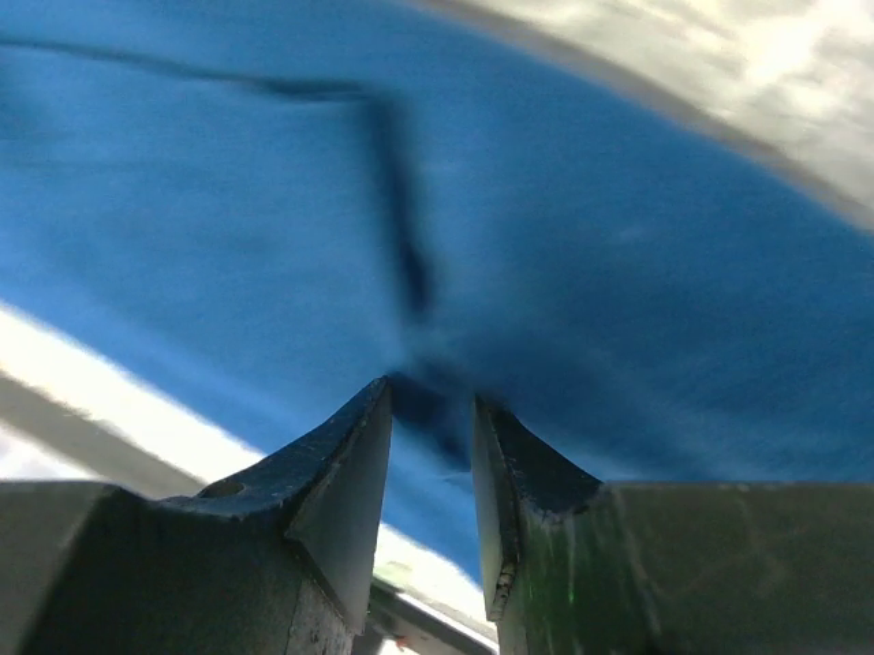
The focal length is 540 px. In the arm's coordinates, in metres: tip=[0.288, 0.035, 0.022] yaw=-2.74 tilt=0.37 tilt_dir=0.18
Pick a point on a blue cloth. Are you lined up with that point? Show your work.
Blue cloth: at (277, 204)
Going straight down, the gripper lands at: (437, 375)
Gap right in the picture ≈ -0.042 m
Gap up in the picture ≈ 0.046 m
Picture right, in the arm's axes = (cos(yaw), sin(yaw)) = (cos(-2.74), sin(-2.74)) = (-0.920, -0.391)
Picture up, in the arm's axes = (-sin(yaw), cos(yaw)) = (0.391, -0.920)
Move = gap right × picture right + gap up × picture up = -0.042 × (-0.920, -0.391) + 0.046 × (0.391, -0.920) = (0.057, -0.026) m
Goal = tip + move = (0.288, 0.035) + (0.057, -0.026) = (0.345, 0.009) m
Length of the move = √(0.057² + (-0.026)²) = 0.063 m
Lined up (within 0.02 m)? 0.063 ≥ 0.02, so no
